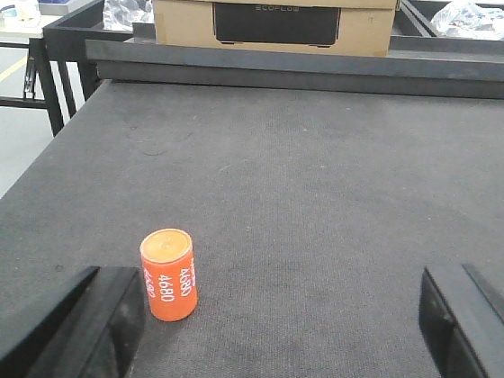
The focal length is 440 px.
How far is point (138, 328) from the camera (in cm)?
10.3
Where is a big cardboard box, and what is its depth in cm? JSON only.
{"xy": [337, 12], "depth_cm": 83.8}
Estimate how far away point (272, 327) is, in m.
0.417
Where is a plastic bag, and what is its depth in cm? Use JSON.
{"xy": [461, 19], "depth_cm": 151.1}
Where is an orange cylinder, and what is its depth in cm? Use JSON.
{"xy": [166, 253], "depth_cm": 38.4}
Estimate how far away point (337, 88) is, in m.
0.885
